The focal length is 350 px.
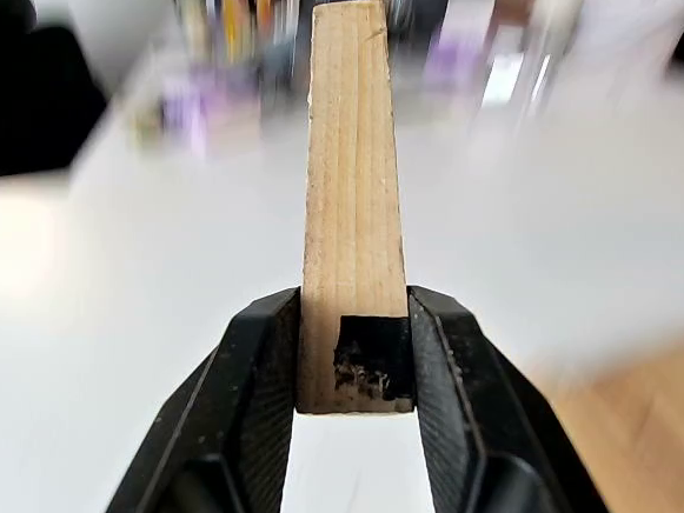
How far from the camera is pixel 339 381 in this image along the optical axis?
83 mm

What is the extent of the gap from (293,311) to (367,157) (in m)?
0.055

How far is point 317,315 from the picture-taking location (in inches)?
3.53

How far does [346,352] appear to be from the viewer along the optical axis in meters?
0.085

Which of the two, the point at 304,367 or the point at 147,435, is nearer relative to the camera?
the point at 147,435

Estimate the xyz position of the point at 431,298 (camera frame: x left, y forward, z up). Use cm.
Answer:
(-2.1, 8.3, -1.0)

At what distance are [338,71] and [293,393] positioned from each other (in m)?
0.108

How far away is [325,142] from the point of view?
11.5 cm

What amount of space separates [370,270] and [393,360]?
2.4 centimetres

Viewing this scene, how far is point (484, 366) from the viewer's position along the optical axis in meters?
0.061

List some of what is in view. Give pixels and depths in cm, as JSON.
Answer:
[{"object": "short crossbar", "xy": [350, 180], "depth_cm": 10.8}]

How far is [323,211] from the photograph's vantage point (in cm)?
10.4

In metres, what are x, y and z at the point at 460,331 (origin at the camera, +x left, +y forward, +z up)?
(-0.023, 0.068, -0.014)

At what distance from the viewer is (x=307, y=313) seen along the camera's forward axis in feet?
0.296

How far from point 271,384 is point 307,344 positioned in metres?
0.021

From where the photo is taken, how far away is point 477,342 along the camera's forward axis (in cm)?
6.5

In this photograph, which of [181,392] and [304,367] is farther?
[304,367]
